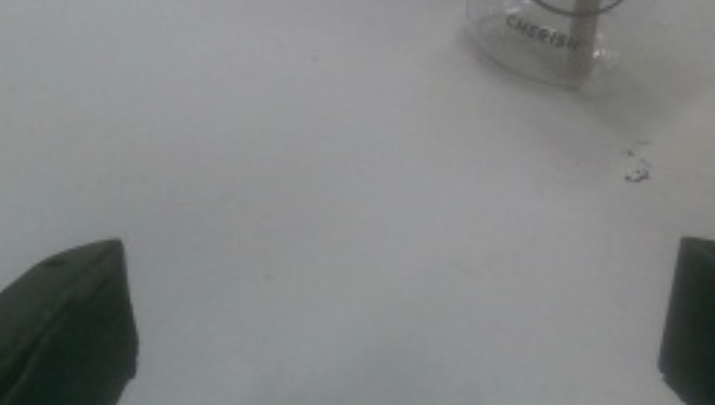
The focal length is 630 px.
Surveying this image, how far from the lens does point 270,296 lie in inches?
6.56

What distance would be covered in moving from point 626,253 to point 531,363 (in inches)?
2.41

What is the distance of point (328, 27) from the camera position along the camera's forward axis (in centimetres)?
27.0

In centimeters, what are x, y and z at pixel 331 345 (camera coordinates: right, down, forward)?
(-0.7, 3.7, 16.0)

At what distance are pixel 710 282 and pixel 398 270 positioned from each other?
0.102 m

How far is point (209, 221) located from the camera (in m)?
0.181

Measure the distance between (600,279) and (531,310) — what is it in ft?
0.097

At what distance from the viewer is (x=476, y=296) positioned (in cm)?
18.0

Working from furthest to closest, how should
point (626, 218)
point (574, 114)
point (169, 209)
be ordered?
point (574, 114) → point (626, 218) → point (169, 209)

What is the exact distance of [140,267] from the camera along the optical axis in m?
0.165

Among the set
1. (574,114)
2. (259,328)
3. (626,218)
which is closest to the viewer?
(259,328)

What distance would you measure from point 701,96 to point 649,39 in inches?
1.81

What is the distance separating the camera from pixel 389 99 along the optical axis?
0.789 ft

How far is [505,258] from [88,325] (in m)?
0.139

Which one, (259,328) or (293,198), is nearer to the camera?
(259,328)

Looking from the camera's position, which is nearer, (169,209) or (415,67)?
(169,209)

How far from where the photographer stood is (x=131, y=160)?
193 mm

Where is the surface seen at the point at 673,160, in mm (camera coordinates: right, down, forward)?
(121, -16, 247)

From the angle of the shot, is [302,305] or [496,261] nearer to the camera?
[302,305]

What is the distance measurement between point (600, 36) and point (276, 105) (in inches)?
4.99

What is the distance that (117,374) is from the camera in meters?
0.087

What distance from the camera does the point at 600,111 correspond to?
0.858 ft

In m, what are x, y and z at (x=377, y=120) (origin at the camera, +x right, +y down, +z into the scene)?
(0.007, -0.030, 0.230)
